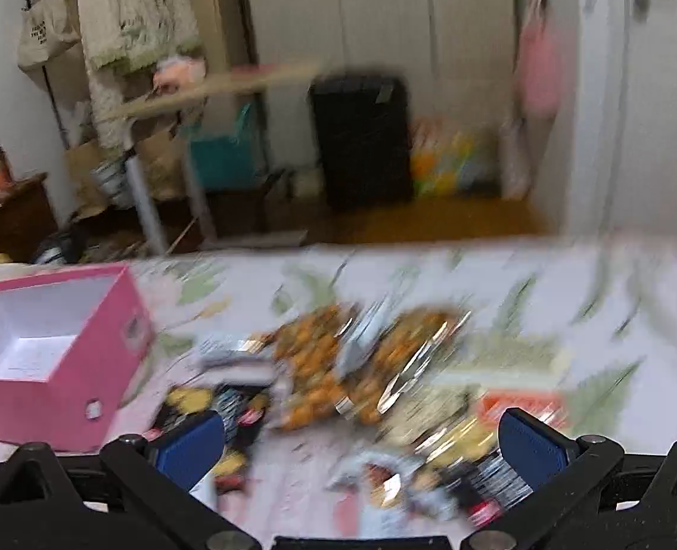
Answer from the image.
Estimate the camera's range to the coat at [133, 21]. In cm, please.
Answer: ~125.9 centimetres
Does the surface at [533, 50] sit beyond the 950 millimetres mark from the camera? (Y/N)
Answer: Y
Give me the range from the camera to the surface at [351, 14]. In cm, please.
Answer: ~152.8 centimetres
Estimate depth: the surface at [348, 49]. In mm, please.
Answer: ~1608 millimetres
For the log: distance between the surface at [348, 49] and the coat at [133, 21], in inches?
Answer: ~32.8 inches
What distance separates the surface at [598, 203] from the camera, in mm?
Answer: ~1230 millimetres
